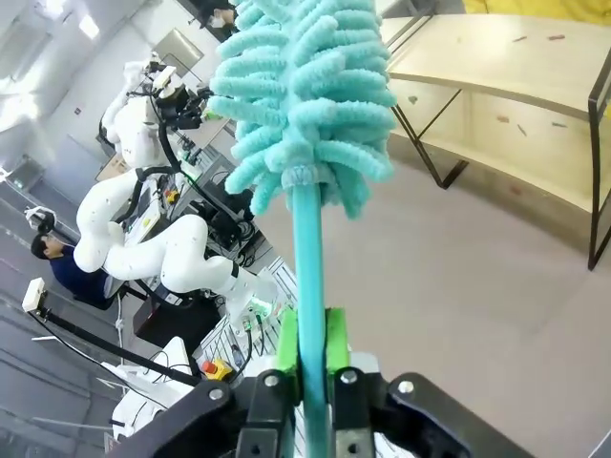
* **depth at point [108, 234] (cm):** 99.3
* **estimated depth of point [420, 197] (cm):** 81.1
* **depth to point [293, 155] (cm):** 11.3
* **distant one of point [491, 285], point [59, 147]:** point [59, 147]
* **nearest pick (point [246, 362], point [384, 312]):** point [384, 312]
